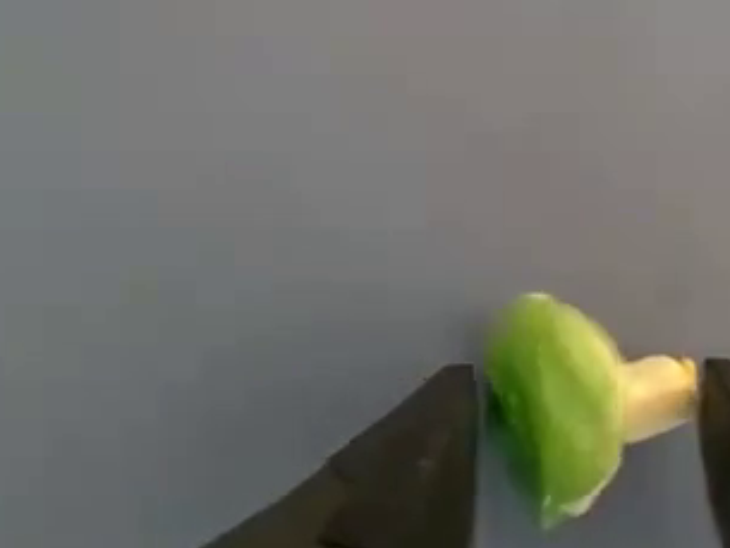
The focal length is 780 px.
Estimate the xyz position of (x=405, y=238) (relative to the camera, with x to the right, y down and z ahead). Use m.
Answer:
(0.006, -0.005, 0.116)

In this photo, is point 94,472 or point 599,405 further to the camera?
point 94,472

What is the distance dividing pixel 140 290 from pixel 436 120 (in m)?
0.048

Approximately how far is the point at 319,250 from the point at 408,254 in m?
0.013

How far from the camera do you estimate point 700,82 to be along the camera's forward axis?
0.120 m

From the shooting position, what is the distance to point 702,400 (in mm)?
98

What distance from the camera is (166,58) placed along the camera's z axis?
116 mm

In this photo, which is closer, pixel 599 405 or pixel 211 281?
pixel 599 405

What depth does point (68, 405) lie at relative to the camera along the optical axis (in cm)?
11.2

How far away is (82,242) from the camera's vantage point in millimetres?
113

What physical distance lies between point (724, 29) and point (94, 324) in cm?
10.7

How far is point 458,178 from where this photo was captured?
117 millimetres

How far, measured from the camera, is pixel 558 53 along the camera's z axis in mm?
119

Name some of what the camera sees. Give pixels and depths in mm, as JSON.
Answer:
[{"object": "cap", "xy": [515, 396], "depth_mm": 100}, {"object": "pale stem", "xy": [657, 398], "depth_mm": 100}]

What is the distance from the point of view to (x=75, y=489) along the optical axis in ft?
0.364

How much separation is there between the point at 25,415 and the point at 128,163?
36mm

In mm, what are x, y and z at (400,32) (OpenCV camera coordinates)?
(6, -36, 118)

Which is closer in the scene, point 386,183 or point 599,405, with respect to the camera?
point 599,405
